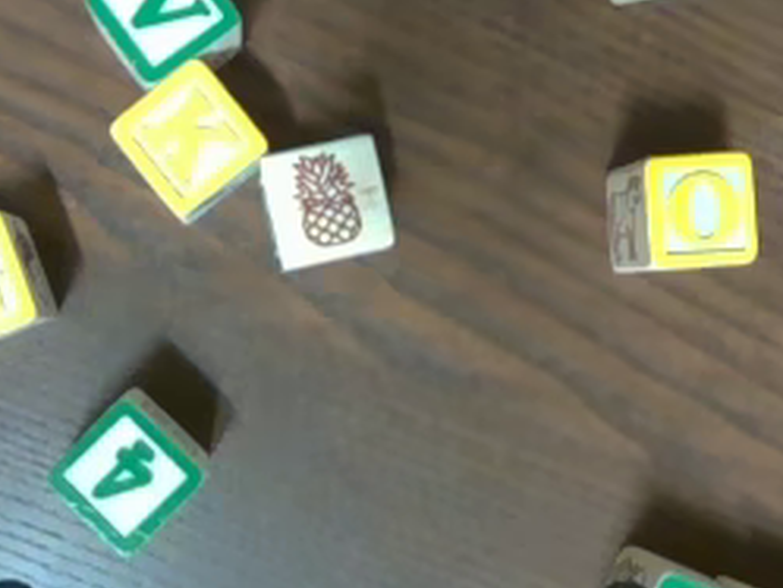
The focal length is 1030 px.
1. the yellow cube near column 190, row 139 broader than 0.06 m
Format: JSON
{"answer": false}
